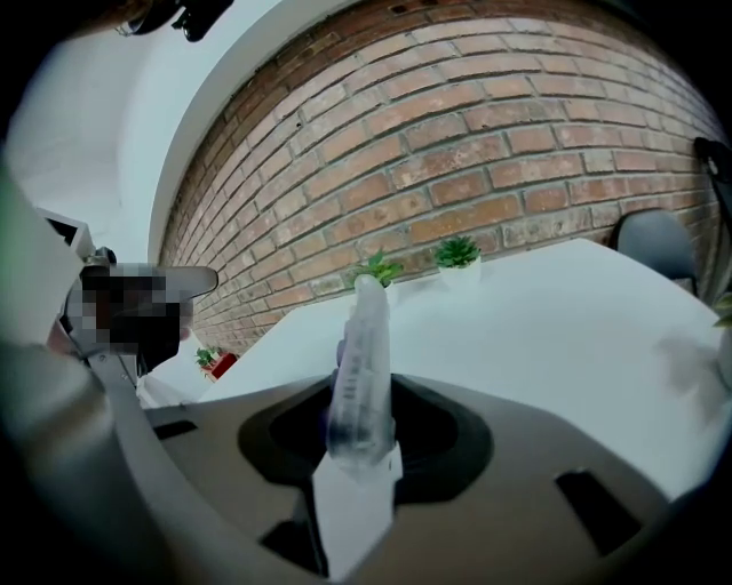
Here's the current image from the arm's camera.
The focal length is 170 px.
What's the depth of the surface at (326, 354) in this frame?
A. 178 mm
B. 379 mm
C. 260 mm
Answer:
C
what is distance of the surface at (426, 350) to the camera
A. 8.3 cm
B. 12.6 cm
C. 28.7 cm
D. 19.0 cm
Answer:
D
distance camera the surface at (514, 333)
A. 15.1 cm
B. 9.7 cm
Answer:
A
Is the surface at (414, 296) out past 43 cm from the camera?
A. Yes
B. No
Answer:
B
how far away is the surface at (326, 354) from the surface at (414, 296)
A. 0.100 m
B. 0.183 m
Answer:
B
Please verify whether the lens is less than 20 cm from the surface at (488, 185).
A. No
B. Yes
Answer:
A
